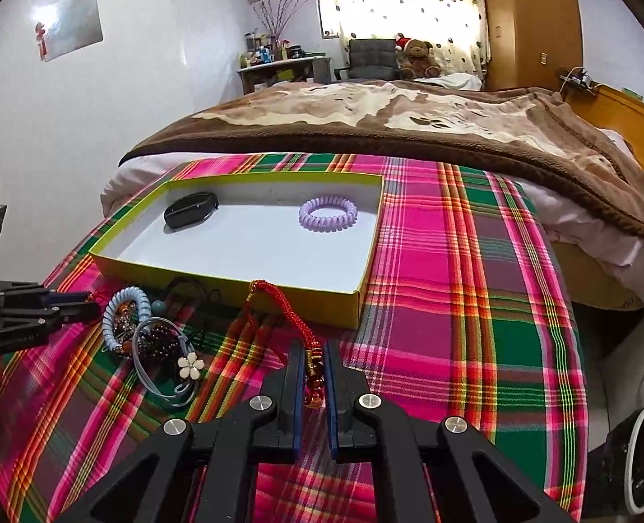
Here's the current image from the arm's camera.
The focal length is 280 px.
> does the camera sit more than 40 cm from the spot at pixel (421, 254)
no
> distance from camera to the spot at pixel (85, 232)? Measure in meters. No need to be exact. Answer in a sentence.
The range from the camera to the spot at pixel (85, 232) is 1.09 m.
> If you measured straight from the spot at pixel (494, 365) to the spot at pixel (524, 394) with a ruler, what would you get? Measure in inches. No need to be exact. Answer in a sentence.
The distance of the spot at pixel (494, 365) from the spot at pixel (524, 394) is about 1 in.
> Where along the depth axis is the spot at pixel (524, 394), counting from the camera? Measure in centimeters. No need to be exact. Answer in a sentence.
The camera sees the spot at pixel (524, 394) at a depth of 12 cm.
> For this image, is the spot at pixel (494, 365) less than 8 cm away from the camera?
no
